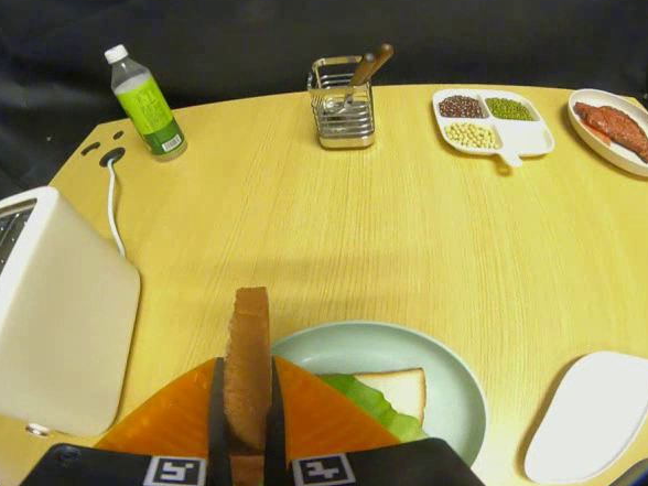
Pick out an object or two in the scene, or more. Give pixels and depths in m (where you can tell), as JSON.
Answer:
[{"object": "bottle", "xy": [144, 103], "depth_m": 0.423}, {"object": "small white plate", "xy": [621, 130]}, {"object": "round pale green plate", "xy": [416, 353], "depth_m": 0.268}, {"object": "metal holder", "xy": [344, 103], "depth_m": 0.405}, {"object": "wooden table", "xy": [416, 248], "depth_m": 0.355}, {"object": "white dish", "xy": [493, 122], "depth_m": 0.432}]

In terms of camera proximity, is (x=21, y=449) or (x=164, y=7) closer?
(x=21, y=449)

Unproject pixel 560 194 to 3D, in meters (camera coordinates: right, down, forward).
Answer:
(0.289, -0.057, 0.362)

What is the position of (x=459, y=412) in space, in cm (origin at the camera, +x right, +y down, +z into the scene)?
(11.0, 14.8, 23.5)

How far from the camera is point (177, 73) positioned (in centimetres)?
58.3

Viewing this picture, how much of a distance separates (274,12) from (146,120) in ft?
1.00

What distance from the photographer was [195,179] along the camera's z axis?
0.47 meters

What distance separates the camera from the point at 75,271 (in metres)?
0.23

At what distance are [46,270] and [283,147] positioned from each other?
37.3 cm

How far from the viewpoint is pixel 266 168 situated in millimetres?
467

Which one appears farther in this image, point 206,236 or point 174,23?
point 174,23

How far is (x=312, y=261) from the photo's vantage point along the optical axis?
0.36m

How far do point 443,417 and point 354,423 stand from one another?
18.9 cm

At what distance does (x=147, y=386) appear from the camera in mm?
279

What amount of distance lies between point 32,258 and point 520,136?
54.6 cm

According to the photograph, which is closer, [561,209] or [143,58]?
[561,209]

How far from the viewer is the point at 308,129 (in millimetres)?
516

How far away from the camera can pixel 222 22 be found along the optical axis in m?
0.49
